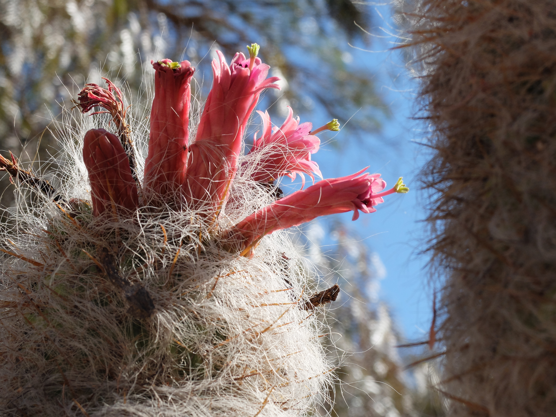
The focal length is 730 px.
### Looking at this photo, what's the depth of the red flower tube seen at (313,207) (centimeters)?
20.9 centimetres

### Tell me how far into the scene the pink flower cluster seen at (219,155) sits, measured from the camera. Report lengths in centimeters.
20.7 centimetres

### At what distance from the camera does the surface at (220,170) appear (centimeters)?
20.8 centimetres

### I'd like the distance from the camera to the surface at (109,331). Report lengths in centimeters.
19.5 centimetres

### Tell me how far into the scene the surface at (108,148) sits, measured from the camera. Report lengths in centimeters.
20.3 centimetres

